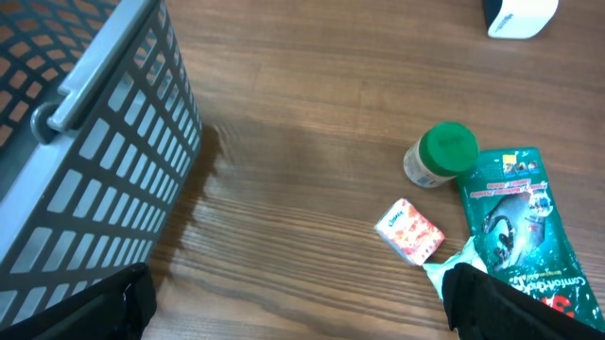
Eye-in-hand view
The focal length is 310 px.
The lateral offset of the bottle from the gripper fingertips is 166 mm to the right.
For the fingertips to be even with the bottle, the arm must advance 268 mm.
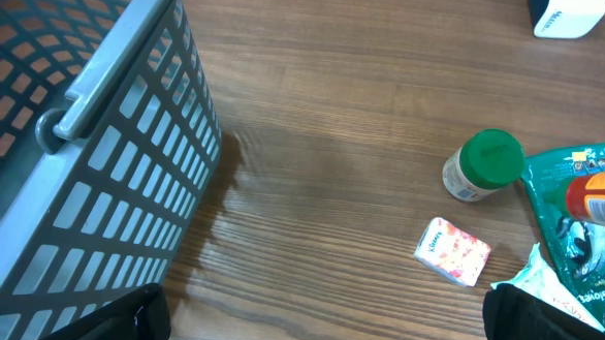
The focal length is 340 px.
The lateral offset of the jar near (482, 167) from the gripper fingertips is 167 mm to the right.
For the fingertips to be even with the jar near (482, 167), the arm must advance 268 mm.
